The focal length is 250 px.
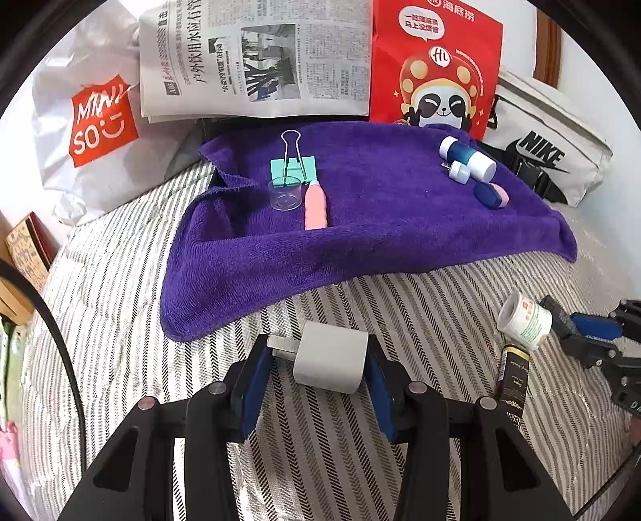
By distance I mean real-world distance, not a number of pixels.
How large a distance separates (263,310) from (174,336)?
2.20 inches

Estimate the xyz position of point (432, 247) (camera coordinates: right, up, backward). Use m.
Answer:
(0.073, 0.019, -0.141)

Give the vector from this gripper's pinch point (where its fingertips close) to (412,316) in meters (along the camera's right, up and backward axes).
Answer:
(0.056, 0.012, -0.005)

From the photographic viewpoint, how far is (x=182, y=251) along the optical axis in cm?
12.3

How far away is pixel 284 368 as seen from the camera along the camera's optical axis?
0.12 m

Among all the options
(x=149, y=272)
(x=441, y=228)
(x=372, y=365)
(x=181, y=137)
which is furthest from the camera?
(x=181, y=137)

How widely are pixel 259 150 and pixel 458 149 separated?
0.24m

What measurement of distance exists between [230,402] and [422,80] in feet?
1.25

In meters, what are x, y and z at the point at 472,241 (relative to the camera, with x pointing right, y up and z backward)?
(0.109, 0.025, -0.146)

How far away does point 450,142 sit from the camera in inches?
9.82

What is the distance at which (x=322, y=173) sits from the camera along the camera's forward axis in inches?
8.97

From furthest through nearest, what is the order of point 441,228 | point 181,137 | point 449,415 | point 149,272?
point 181,137 > point 149,272 > point 441,228 > point 449,415

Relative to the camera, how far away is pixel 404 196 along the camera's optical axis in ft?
0.67

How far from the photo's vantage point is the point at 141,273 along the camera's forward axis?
0.517 ft

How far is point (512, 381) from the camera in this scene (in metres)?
0.10

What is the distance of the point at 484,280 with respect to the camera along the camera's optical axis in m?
0.15

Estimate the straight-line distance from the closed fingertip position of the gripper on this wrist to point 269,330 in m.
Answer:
0.03

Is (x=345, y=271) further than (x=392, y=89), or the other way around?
(x=392, y=89)

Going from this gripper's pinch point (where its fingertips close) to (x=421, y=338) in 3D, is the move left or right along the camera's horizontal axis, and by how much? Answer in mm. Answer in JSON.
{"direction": "right", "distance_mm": 60}

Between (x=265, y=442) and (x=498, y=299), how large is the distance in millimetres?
173

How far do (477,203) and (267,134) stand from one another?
24.3 cm

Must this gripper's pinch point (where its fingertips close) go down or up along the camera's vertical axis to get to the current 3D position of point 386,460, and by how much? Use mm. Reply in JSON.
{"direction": "down", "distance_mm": 49}

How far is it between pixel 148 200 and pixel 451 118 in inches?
16.85

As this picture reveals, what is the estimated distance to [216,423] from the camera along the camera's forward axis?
6.2 centimetres

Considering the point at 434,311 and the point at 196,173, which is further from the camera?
the point at 196,173

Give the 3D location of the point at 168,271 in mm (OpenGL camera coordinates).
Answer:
(-87, 4, -126)

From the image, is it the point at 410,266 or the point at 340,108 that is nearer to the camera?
the point at 410,266
